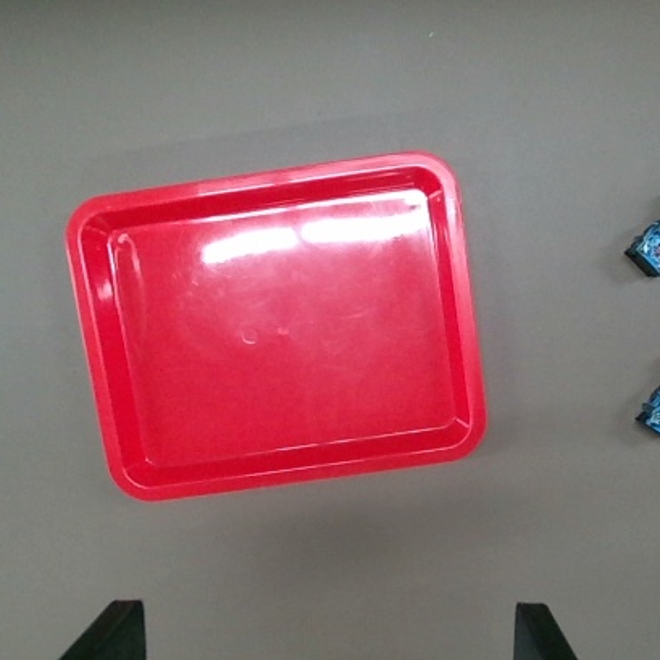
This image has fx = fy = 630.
**The red tray near <270, 175> left of the gripper?**
Yes

**What forward advance puts the fingertips level with the red tray near <270, 175>?**
0.367 m more.

